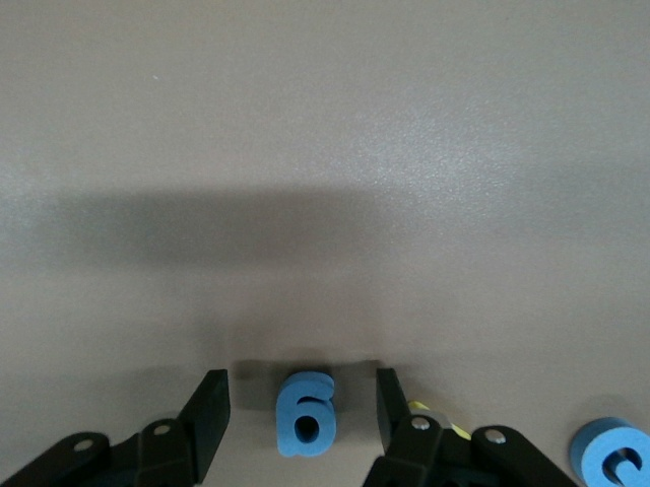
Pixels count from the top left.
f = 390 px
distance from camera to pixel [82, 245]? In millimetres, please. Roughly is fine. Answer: 152
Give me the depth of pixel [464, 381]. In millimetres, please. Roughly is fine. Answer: 159
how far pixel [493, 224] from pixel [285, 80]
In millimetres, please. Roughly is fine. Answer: 96
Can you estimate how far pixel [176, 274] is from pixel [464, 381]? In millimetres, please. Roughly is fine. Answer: 124
